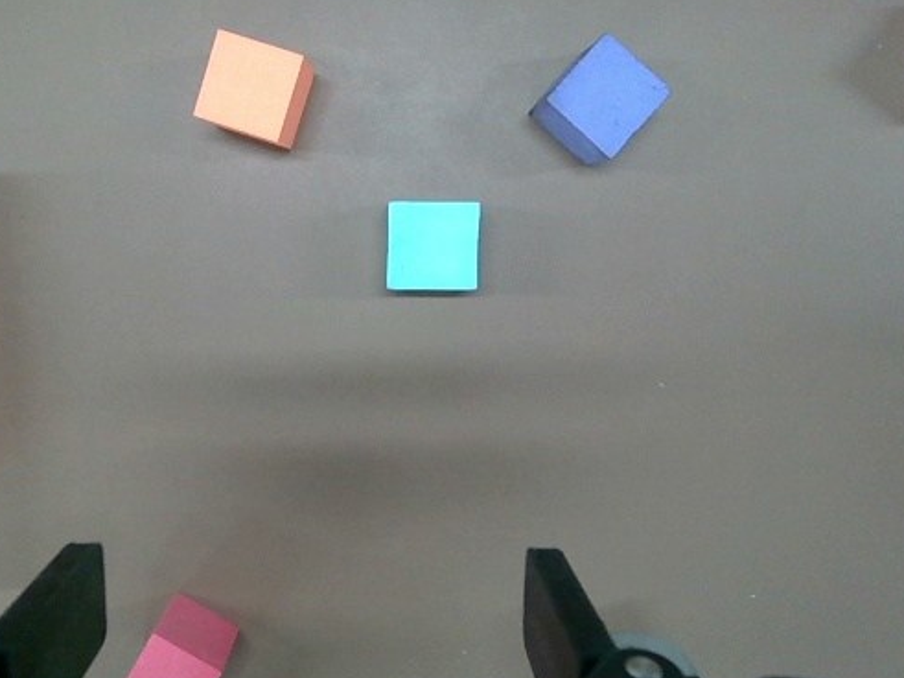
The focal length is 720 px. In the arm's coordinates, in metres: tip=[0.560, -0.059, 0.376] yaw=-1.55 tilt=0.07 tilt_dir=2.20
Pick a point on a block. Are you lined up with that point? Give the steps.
Block: at (608, 93)
Spot straight below the gripper: (377, 311)
Gap right in the picture: about 0.155 m
Gap up in the picture: about 0.150 m
Picture right, in the arm's axes = (cos(yaw), sin(yaw)) = (cos(-1.55), sin(-1.55)) = (0.021, -1.000)
Picture up, in the arm's axes = (-sin(yaw), cos(yaw)) = (1.000, 0.021)
Move = gap right * picture right + gap up * picture up = 0.155 * (0.021, -1.000) + 0.150 * (1.000, 0.021) = (0.153, -0.152) m
Goal = tip + move = (0.560, -0.059) + (0.153, -0.152) = (0.713, -0.211) m
Distance to move = sqrt(0.153^2 + (-0.152)^2) = 0.216 m
Lined up (within 0.02 m)? 0.216 >= 0.02, so no
